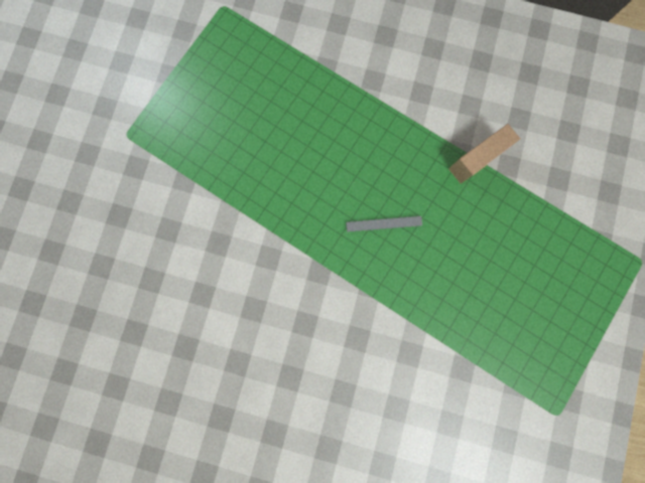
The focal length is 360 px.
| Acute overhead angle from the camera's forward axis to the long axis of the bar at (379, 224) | 84 deg |
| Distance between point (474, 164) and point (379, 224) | 118 mm |
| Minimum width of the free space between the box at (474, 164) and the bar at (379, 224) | 62 mm |
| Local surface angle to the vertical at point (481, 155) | 90 deg |
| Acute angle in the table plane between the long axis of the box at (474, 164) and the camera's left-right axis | 37 deg |
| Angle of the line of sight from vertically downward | 7 deg |
